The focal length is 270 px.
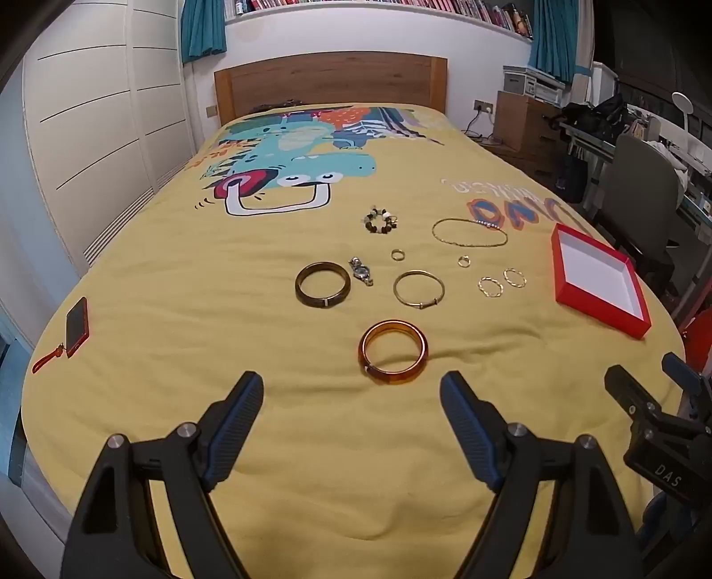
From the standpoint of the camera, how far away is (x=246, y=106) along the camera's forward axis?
1.400 metres

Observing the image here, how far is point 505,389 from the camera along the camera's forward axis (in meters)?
0.242

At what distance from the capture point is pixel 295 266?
1.295ft

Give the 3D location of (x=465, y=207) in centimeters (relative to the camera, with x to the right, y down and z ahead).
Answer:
(23.5, -19.3, 51.2)

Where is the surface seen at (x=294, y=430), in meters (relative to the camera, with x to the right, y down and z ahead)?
(-0.056, 0.124, 0.236)

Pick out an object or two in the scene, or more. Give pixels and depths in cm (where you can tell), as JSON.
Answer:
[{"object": "dark bangle", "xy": [322, 283]}, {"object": "amber bangle", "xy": [393, 351]}, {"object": "empty red box", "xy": [598, 280]}, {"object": "thin gold bangle", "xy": [418, 288]}, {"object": "wooden headboard", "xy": [329, 84], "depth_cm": 136.5}, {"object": "gold necklace", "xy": [469, 232]}]

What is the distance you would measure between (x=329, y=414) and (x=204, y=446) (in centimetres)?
19.5

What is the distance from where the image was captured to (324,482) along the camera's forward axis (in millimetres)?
197

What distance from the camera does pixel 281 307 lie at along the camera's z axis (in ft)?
1.125

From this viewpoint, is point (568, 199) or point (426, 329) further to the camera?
point (568, 199)

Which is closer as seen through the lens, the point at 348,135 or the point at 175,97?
the point at 348,135

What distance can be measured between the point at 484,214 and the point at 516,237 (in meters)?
0.088

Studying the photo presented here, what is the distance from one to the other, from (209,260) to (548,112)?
208.7 cm

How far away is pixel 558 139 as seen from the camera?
1.268m

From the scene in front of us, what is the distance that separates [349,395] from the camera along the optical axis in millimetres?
263

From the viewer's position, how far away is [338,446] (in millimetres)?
223

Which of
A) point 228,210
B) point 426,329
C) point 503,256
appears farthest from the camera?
point 228,210

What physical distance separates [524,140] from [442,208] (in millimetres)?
1559
